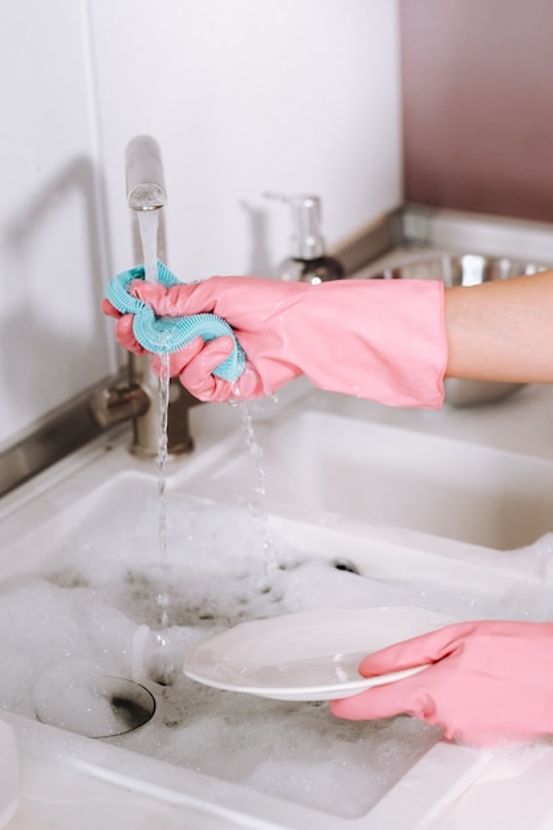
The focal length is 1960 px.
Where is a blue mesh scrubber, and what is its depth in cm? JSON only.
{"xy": [171, 326], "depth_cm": 137.8}
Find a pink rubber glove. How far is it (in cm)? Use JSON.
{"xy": [309, 336], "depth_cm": 142.7}
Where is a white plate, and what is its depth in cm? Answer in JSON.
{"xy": [307, 652], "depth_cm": 135.4}
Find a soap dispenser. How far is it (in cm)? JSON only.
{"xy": [307, 244], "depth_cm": 178.2}
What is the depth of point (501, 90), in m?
1.961
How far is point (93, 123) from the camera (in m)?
1.613
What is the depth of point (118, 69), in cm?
162.0
